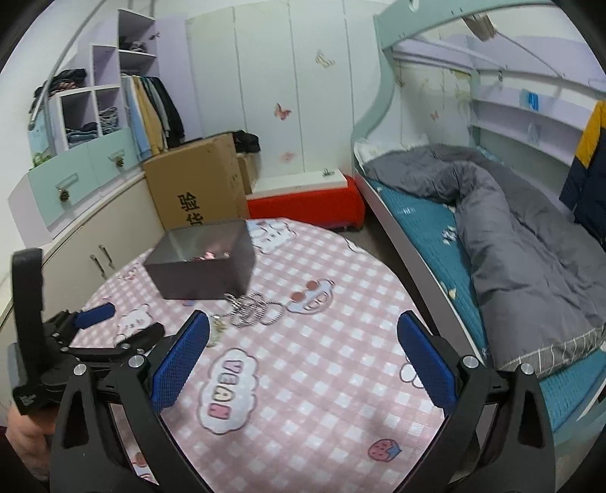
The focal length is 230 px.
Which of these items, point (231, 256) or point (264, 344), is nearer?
point (264, 344)

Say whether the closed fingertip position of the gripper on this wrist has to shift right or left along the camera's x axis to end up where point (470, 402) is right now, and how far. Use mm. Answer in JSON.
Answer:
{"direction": "right", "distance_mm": 48}

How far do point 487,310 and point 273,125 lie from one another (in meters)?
1.662

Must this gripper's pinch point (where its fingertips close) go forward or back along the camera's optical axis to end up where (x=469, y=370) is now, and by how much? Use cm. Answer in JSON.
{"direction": "back", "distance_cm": 7.3}

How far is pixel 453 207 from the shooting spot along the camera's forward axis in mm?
1000

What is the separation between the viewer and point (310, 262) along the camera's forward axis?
0.338 m

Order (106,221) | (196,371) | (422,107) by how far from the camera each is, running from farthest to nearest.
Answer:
(422,107) → (106,221) → (196,371)

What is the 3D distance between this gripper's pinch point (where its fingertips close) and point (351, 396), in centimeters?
11.6

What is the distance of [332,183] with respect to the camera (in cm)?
149.2

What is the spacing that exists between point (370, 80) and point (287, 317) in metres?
1.762

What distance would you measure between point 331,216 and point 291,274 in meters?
1.294

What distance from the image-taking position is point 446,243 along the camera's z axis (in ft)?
2.549

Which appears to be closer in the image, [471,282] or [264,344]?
[264,344]

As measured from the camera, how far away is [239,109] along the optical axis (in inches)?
56.79

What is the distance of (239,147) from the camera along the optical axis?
1360 millimetres

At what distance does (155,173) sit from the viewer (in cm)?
98.3

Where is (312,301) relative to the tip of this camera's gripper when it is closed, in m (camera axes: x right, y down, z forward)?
(0.012, 0.029, 0.149)

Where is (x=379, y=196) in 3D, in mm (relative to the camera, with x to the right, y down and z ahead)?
(428, -280, 1232)

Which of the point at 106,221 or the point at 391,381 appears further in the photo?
the point at 106,221

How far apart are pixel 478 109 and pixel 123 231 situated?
261.0 cm

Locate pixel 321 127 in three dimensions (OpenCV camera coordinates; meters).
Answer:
(0.141, -0.872, 1.559)

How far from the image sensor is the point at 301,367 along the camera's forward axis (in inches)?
8.19

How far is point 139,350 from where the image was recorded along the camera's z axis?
132 mm

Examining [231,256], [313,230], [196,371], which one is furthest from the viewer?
[313,230]

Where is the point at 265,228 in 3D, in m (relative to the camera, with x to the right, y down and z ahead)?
(-0.067, -0.035, 0.428)

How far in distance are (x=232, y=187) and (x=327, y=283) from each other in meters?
1.003

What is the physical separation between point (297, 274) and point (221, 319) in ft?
0.389
